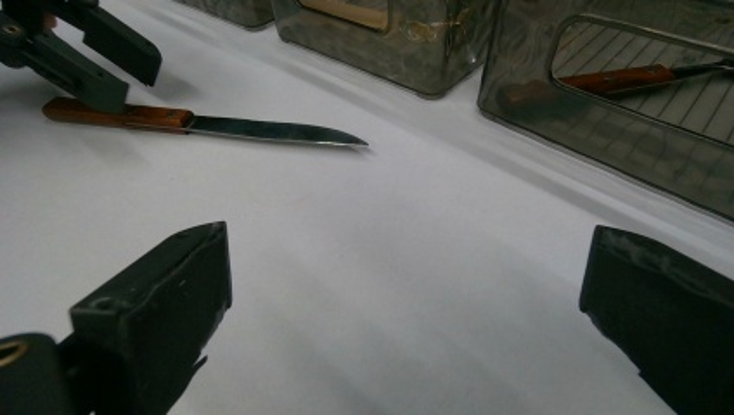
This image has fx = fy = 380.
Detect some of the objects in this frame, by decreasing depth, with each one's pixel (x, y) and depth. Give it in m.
knife with wooden handle: [64, 109]; 0.229 m
clear gray plastic bin: [641, 90]; 0.209 m
knife with wooden handle: [606, 83]; 0.204 m
clear gray plastic bin: [426, 47]; 0.203 m

